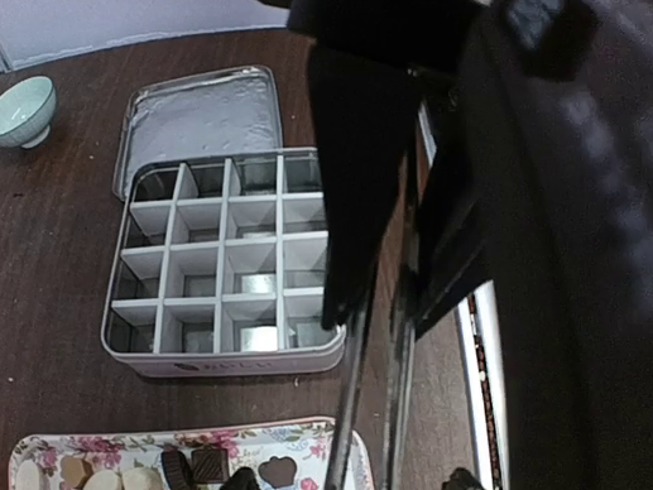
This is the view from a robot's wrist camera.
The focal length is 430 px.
[request] How far into the scene is the spot at (246, 70), counting from the camera, in m? No need to be exact.
[reply] Somewhere near 0.51 m.
[request] From where this photo was taken, how far away is the spot at (291, 336), in m? No need to be exact.
[reply] 0.33 m from the camera.
[request] What is the depth separation between the spot at (355, 94) and the spot at (245, 241), the farther of the two, in m? No need to be exact.
[reply] The spot at (245, 241) is 0.26 m farther back.
[request] How far away does the spot at (277, 131) sit from the point where this was shot, in m? No need to be exact.
[reply] Roughly 0.45 m from the viewpoint.
